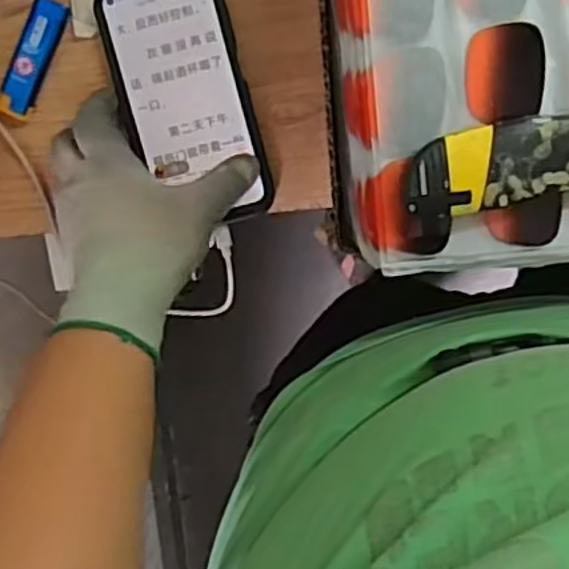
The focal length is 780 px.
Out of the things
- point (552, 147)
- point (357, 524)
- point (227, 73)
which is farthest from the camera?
point (227, 73)

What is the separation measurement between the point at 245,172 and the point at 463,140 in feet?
0.534

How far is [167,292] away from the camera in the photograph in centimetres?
43.3

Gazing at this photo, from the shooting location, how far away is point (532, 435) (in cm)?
28.1

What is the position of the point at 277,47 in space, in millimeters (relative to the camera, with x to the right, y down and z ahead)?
(-4, -153, 490)

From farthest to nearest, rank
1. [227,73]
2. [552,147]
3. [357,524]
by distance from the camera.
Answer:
[227,73], [552,147], [357,524]

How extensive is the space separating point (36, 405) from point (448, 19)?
0.269 m

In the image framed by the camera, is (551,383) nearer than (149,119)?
Yes

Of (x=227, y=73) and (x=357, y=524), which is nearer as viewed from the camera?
(x=357, y=524)

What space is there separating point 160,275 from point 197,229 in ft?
0.129

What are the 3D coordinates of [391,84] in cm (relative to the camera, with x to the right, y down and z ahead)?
(5.1, -9.7, 36.8)

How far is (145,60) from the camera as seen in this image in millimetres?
489

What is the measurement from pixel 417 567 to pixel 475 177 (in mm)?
178

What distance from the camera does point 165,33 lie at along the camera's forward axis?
48.4 cm

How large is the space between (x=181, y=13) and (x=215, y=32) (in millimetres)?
24

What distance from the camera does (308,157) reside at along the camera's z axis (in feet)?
1.651

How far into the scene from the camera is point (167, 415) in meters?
1.366

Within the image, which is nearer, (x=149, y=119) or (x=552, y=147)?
(x=552, y=147)

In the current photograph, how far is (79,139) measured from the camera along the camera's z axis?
0.470 m

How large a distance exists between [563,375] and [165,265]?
219mm

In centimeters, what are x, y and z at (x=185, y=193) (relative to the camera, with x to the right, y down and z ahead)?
(-5.7, -5.3, 44.7)

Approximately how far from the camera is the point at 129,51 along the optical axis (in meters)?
0.490

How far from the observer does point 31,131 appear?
1.694 ft
